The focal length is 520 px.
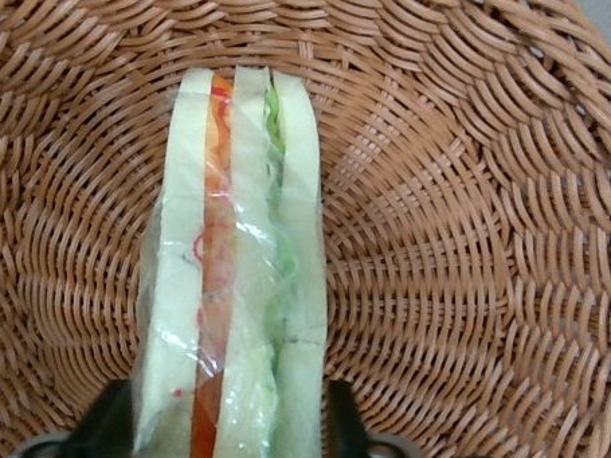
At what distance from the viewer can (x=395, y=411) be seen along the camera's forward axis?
237 millimetres

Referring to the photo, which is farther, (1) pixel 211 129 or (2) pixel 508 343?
(2) pixel 508 343

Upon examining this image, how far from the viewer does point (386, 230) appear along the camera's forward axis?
0.726 feet

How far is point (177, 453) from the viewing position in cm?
11.5

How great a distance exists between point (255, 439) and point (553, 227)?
5.55 inches

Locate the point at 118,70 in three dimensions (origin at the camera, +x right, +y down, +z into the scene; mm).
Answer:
(-75, -64, 206)

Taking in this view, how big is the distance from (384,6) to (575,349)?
143 millimetres

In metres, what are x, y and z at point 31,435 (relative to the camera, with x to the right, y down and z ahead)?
(-0.125, 0.094, 0.227)

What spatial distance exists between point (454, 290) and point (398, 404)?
0.059m

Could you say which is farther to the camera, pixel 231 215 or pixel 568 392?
pixel 568 392

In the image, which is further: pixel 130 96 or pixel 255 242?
pixel 130 96

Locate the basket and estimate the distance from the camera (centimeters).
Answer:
[482,243], 21.8 centimeters

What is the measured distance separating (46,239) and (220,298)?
0.423 ft

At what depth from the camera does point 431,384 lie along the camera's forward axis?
9.24 inches

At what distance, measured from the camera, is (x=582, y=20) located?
159 millimetres

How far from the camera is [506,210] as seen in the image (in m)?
0.214

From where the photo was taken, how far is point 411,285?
225 millimetres

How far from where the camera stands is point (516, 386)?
22.2 cm
